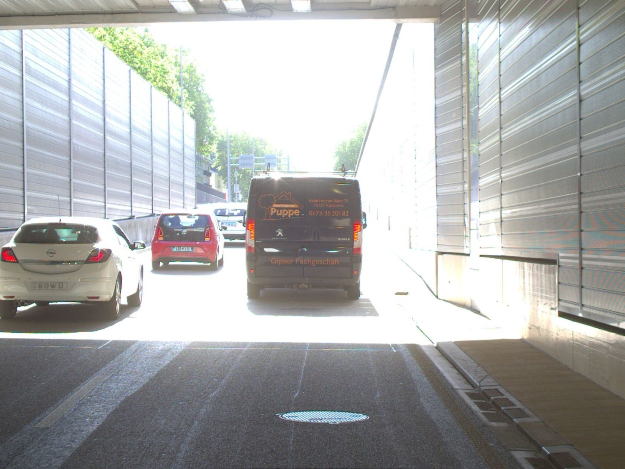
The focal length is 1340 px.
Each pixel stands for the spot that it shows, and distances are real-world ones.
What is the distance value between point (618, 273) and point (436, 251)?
50.5ft

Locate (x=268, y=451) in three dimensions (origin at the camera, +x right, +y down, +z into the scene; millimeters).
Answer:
(-284, 1403, 8704)

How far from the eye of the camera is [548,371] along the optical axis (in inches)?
515

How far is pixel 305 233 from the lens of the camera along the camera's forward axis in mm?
22538

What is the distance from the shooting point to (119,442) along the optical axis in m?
8.89

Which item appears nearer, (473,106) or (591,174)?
(591,174)

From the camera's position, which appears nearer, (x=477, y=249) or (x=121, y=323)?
(x=121, y=323)

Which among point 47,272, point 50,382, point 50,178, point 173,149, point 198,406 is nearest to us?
point 198,406

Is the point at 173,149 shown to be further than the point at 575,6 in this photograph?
Yes

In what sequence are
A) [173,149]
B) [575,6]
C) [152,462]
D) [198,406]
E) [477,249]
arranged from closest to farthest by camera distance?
1. [152,462]
2. [198,406]
3. [575,6]
4. [477,249]
5. [173,149]

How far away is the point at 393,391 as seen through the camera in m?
11.8

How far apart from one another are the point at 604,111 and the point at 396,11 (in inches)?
456

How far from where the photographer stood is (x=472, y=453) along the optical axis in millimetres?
8834

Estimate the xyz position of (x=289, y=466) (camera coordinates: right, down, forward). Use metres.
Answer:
(-0.14, 1.43, 8.33)

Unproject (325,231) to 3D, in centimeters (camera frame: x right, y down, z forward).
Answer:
(22, -5, 2255)

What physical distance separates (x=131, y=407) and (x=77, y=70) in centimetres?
2331

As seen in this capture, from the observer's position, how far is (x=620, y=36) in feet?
36.1

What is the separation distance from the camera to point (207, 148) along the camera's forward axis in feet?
209

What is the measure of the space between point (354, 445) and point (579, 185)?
4.78m

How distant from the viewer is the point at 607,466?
821 centimetres

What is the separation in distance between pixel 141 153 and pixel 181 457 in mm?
35460

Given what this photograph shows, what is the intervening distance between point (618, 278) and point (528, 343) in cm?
467

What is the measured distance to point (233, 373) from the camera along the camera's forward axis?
511 inches
